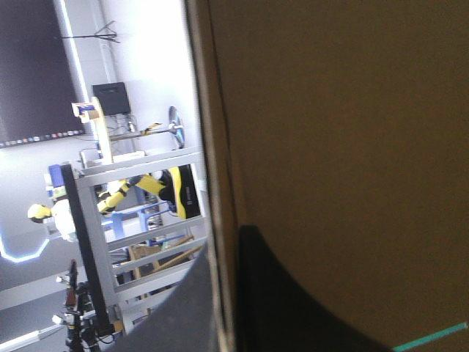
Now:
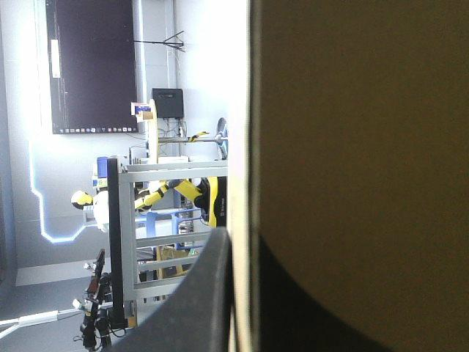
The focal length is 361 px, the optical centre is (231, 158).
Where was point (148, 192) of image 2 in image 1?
[109, 194]
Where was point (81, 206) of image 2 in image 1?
[40, 220]
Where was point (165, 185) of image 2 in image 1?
[126, 184]
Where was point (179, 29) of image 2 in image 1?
[109, 19]
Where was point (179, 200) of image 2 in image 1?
[143, 196]
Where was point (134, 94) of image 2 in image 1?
[73, 95]
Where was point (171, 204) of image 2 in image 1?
[135, 201]
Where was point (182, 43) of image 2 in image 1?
[114, 34]
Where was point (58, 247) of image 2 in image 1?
[23, 266]
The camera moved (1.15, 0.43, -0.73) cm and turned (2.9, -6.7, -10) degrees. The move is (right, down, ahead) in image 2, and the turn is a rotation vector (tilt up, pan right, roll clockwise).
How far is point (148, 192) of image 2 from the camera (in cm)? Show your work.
Match in image 1: (109, 194)
Lens distortion: small
With the camera's turn undone = (109, 194) rotated by (-2.9, 6.7, 10) degrees = (148, 193)
Shift in y = 193 − 192 = 1 px, too small to triangulate
Estimated depth ≈ 356.0 cm
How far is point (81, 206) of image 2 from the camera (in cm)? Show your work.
Match in image 1: (40, 220)
Lens distortion: small
With the camera's turn undone = (40, 220) rotated by (-2.9, 6.7, 10) degrees = (81, 206)
Shift in x = 81 − 81 = 0 px, too small to triangulate
Estimated depth ≈ 328.8 cm
